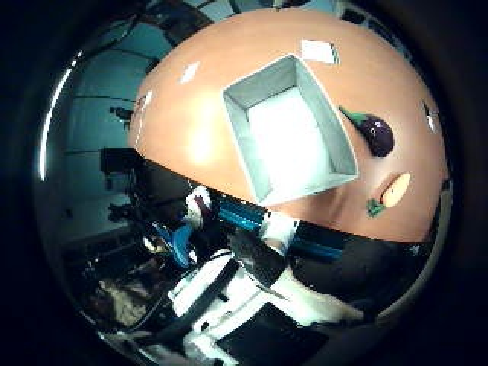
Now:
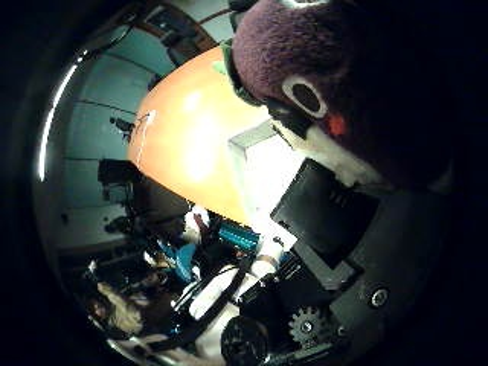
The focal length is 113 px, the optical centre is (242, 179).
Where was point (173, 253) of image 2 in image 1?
[170, 237]
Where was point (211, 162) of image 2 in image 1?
[208, 132]
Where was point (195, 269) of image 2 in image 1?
[192, 253]
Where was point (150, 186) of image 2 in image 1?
[152, 171]
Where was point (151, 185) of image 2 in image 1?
[154, 170]
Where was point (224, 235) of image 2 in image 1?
[226, 216]
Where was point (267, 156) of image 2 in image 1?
[273, 118]
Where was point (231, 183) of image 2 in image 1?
[230, 153]
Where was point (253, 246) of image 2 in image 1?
[257, 227]
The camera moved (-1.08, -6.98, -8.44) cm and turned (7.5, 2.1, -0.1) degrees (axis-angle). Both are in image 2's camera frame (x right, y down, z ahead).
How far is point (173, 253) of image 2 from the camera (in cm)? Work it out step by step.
Match in image 1: (170, 237)
Lens distortion: too large to triangulate
Depth by eye ~ 65.0 cm
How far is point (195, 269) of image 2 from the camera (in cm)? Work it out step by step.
Match in image 1: (192, 253)
Lens distortion: too large to triangulate
Depth by eye ~ 55.2 cm
